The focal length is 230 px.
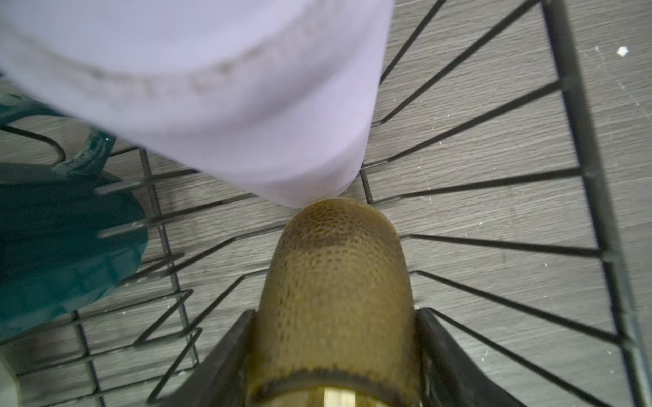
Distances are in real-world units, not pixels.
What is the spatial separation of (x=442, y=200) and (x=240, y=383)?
0.537ft

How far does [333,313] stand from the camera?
6.8 centimetres

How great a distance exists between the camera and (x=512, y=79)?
0.176 meters

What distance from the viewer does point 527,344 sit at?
178 mm

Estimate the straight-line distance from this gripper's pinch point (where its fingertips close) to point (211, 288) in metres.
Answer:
0.124

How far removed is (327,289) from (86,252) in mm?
140

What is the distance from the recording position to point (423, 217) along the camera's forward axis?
17.7 cm

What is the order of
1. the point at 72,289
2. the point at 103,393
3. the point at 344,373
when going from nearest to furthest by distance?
the point at 344,373 < the point at 72,289 < the point at 103,393

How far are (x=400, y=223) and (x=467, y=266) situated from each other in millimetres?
61

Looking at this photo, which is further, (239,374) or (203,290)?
(203,290)

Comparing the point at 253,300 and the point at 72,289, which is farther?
the point at 253,300

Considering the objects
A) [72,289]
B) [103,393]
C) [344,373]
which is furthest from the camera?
[103,393]

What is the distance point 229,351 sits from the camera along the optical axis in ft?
0.231

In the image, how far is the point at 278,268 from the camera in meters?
0.084

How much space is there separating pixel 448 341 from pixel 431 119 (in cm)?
14.9

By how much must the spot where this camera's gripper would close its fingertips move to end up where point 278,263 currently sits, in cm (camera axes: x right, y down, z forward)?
(-2.0, -2.7, -0.9)

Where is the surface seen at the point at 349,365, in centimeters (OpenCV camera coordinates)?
(0.5, 4.3, 6.1)

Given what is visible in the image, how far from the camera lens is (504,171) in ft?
0.578

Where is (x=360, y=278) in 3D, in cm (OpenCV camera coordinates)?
(0.9, 2.5, 7.5)

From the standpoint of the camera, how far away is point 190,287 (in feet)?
0.572

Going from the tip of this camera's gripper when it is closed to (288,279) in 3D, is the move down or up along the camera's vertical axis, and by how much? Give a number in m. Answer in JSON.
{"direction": "up", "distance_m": 0.024}

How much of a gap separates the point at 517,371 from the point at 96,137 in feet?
1.092

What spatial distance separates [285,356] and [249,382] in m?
0.018

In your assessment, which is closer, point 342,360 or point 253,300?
point 342,360

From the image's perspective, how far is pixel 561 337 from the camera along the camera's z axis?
0.178m

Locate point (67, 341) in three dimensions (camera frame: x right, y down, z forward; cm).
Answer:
(-19.9, 10.2, 17.1)

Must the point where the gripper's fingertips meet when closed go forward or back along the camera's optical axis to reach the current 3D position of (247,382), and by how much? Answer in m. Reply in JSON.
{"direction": "back", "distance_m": 0.022}
